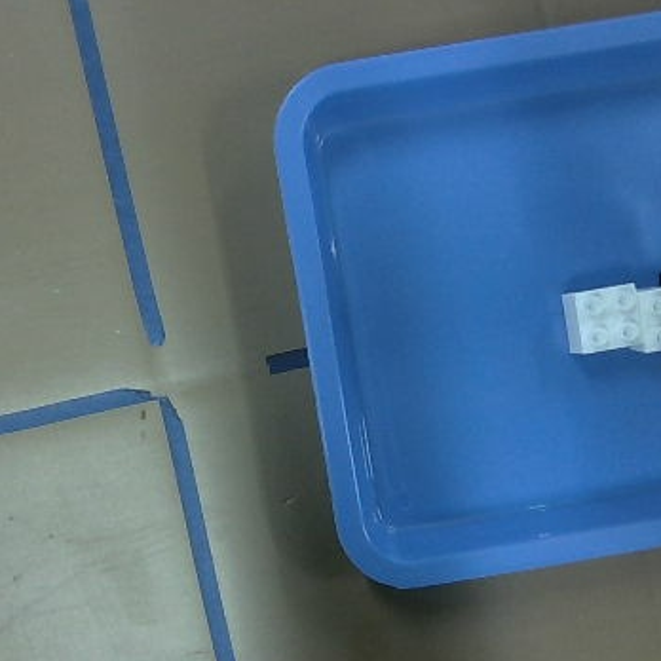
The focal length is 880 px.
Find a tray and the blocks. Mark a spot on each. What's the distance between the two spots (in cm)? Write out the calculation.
Tray: pixel (464, 454), depth ≈ 47.6 cm
Blocks: pixel (631, 318), depth ≈ 45.2 cm
Gap in the image plane ≈ 10.8 cm
Depth gap = 47.6 - 45.2 = 2.4 cm
Distance = √(gap in the image plane² + depth gap²) = √(10.8² + 2.4²) = 11.1 cm
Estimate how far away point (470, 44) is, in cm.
43.4
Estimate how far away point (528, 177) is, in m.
0.467
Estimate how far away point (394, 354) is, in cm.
47.2
